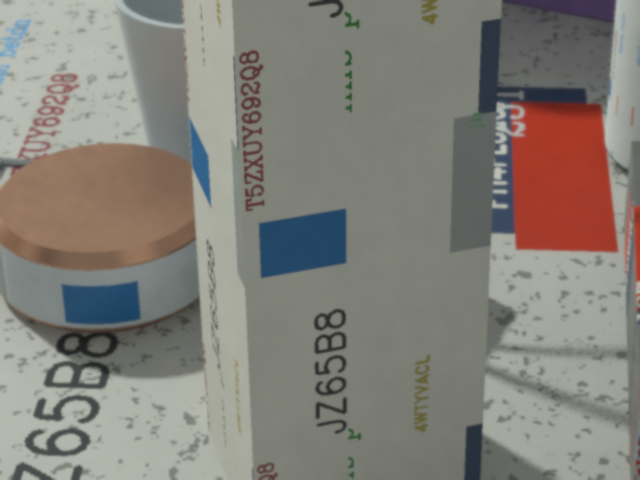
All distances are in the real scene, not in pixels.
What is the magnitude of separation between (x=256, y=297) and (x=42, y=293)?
164 millimetres

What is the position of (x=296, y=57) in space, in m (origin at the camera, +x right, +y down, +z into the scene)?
(-0.006, -0.047, 0.465)

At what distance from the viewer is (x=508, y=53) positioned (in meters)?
0.833

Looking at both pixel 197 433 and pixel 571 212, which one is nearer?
pixel 197 433

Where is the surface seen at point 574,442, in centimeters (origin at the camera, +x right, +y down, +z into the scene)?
(8.4, 6.7, 59.8)

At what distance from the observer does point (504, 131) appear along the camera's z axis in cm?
77.3

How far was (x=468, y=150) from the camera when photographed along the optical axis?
0.496 metres

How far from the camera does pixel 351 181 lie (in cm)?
49.1

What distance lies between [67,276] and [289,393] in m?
0.142

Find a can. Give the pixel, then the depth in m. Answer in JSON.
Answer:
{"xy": [100, 238], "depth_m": 0.642}

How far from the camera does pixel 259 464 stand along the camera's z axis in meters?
0.534

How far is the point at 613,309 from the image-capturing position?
2.170ft

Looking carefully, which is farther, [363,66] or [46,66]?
[46,66]

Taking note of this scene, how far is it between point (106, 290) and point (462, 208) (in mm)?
178

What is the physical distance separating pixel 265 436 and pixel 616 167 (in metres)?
0.272

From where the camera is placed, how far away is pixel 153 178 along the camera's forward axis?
67.6 centimetres

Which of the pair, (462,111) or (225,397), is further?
(225,397)

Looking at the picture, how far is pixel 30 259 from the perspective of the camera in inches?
25.15
